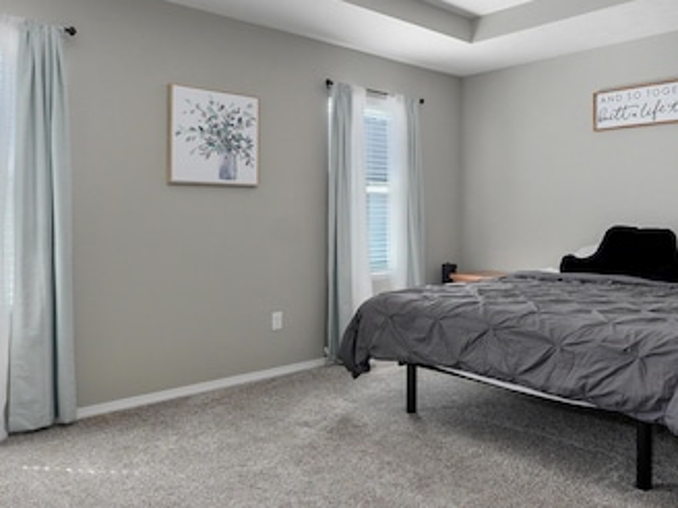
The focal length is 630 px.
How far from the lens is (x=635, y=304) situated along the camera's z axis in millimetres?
3028

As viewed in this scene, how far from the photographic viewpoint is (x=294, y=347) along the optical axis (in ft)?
15.0

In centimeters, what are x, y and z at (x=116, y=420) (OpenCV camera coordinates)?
(-117, 89, 360)

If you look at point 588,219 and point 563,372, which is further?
point 588,219

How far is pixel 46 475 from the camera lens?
2891 millimetres

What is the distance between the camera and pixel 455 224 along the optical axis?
5.63 metres

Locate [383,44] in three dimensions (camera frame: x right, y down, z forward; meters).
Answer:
(0.35, -1.58, 4.64)

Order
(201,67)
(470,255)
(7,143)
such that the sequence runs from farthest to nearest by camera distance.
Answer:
1. (470,255)
2. (201,67)
3. (7,143)

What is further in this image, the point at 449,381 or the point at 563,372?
the point at 449,381

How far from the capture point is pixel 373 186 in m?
5.03

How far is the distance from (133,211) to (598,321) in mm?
2651

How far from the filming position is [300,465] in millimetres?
2851

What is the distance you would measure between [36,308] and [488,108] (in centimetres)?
378

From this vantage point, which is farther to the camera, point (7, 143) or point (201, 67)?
point (201, 67)

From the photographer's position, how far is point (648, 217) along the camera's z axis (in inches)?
171

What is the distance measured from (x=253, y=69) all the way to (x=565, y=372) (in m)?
2.89

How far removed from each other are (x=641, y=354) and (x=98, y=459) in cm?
241

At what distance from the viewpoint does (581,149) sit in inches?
185

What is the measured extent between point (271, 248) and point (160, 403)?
3.98 feet

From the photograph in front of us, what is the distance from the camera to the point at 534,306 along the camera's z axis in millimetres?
2986

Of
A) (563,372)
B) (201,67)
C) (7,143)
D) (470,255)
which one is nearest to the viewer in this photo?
(563,372)

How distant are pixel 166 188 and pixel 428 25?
81.0 inches

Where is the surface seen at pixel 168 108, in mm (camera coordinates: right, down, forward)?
(-1011, -889, 3913)
